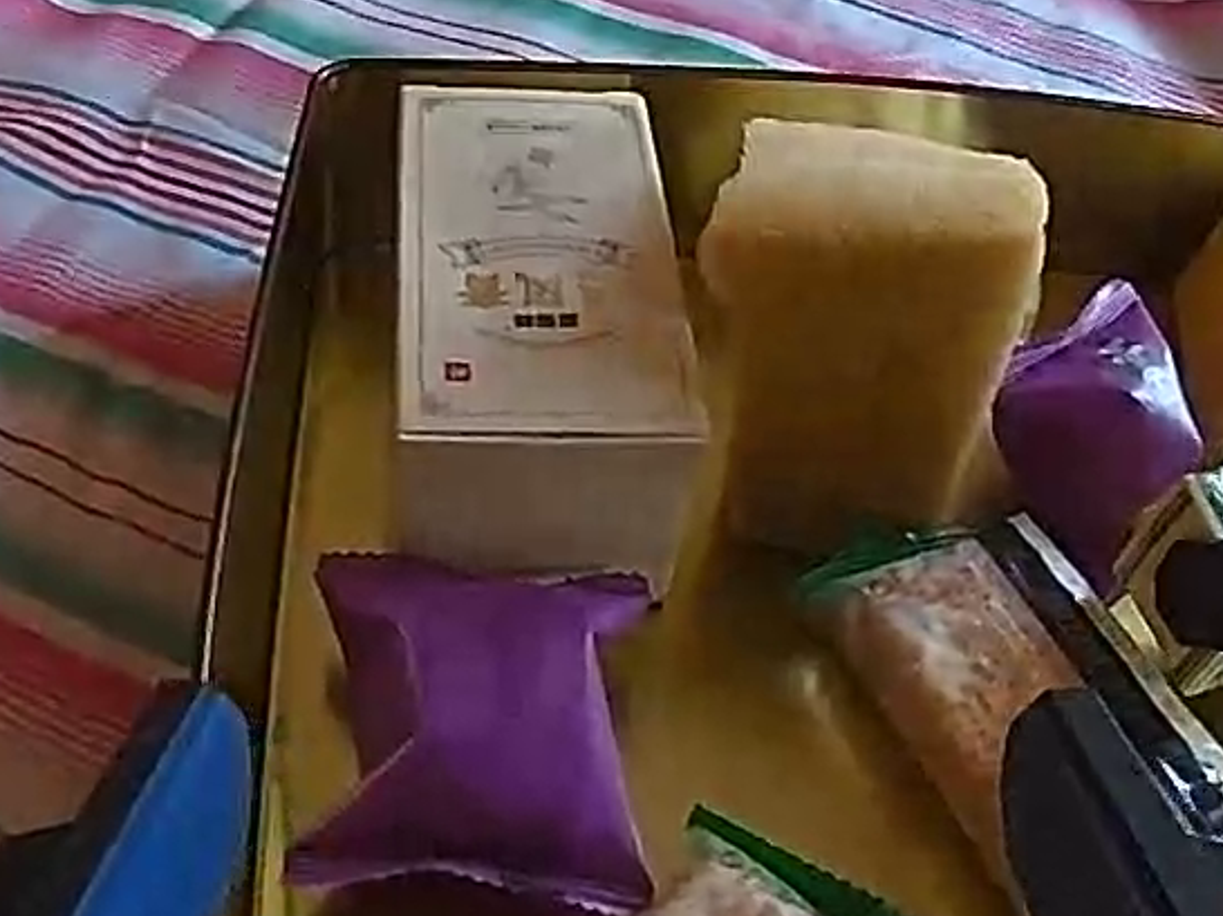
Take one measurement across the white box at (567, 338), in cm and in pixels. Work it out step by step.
Physical span ≈ 5.1 cm
Endpoints: (398, 334), (694, 341)
Apparent span = sqrt((694 - 398)^2 + (341 - 334)^2) = 296 px
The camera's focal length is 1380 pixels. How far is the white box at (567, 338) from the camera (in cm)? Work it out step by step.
Depth = focal length * physical span / apparent span = 1380 * 5.1 / 296 = 23.8 cm
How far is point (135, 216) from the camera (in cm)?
31.9
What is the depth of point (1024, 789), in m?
0.10
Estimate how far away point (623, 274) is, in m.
0.25
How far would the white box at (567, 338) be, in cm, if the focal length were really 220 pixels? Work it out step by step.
Depth = focal length * physical span / apparent span = 220 * 5.1 / 296 = 3.8 cm
